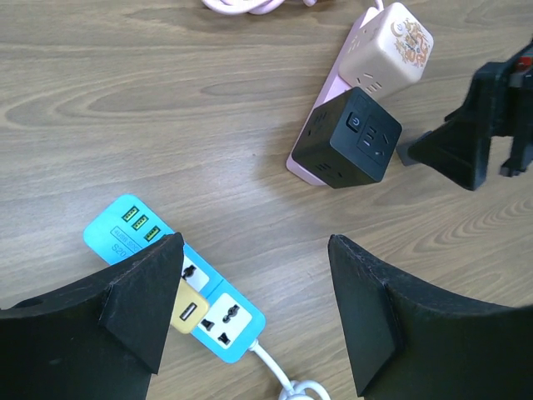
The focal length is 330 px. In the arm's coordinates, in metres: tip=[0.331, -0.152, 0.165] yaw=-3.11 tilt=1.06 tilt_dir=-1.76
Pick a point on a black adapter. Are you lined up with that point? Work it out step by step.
Black adapter: at (346, 142)
Going straight down, the gripper lands at: (202, 243)
Gap right in the picture ≈ 0.092 m
Gap up in the picture ≈ 0.075 m
Picture right, in the arm's axes = (cos(yaw), sin(yaw)) = (cos(-3.11), sin(-3.11)) = (-1.000, -0.032)
Picture up, in the arm's axes = (-sin(yaw), cos(yaw)) = (0.032, -1.000)
Move = gap right × picture right + gap up × picture up = 0.092 × (-1.000, -0.032) + 0.075 × (0.032, -1.000) = (-0.090, -0.078) m
Target = tip + move = (0.331, -0.152) + (-0.090, -0.078) = (0.241, -0.230) m
Distance to move = √((-0.090)² + (-0.078)²) = 0.119 m
Lined up (within 0.02 m)? 0.119 ≥ 0.02, so no
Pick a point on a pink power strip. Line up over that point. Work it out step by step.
Pink power strip: at (336, 85)
Going straight down, the gripper lands at: (202, 243)
Gap right in the picture ≈ 0.121 m
Gap up in the picture ≈ 0.152 m
Picture right, in the arm's axes = (cos(yaw), sin(yaw)) = (cos(-3.11), sin(-3.11)) = (-1.000, -0.032)
Picture up, in the arm's axes = (-sin(yaw), cos(yaw)) = (0.032, -1.000)
Move = gap right × picture right + gap up × picture up = 0.121 × (-1.000, -0.032) + 0.152 × (0.032, -1.000) = (-0.116, -0.156) m
Target = tip + move = (0.331, -0.152) + (-0.116, -0.156) = (0.215, -0.308) m
Distance to move = √((-0.116)² + (-0.156)²) = 0.194 m
Lined up before the move (within 0.02 m)? 0.194 ≥ 0.02, so no
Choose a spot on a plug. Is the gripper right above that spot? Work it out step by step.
Plug: at (386, 58)
Going straight down, the gripper lands at: (202, 243)
Gap right in the picture ≈ 0.135 m
Gap up in the picture ≈ 0.152 m
Picture right, in the arm's axes = (cos(yaw), sin(yaw)) = (cos(-3.11), sin(-3.11)) = (-1.000, -0.032)
Picture up, in the arm's axes = (-sin(yaw), cos(yaw)) = (0.032, -1.000)
Move = gap right × picture right + gap up × picture up = 0.135 × (-1.000, -0.032) + 0.152 × (0.032, -1.000) = (-0.130, -0.156) m
Target = tip + move = (0.331, -0.152) + (-0.130, -0.156) = (0.201, -0.308) m
Distance to move = √((-0.130)² + (-0.156)²) = 0.203 m
Lined up (within 0.02 m)? 0.203 ≥ 0.02, so no
